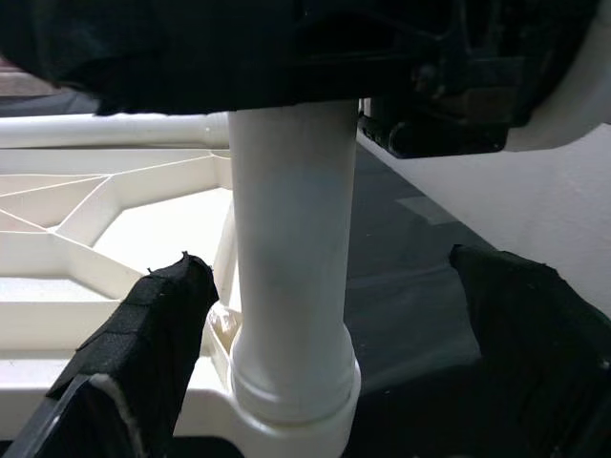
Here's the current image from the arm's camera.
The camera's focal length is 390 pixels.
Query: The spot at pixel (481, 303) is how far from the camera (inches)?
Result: 3.5 in.
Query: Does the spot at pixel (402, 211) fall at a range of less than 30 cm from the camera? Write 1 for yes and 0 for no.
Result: 0
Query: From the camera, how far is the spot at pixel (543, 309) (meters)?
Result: 0.069 m.
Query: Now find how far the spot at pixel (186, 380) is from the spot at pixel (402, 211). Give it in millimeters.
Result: 337 mm.
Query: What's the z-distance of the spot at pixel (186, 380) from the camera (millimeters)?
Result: 83 mm.
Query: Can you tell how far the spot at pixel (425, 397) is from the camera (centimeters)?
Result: 20.4 cm.
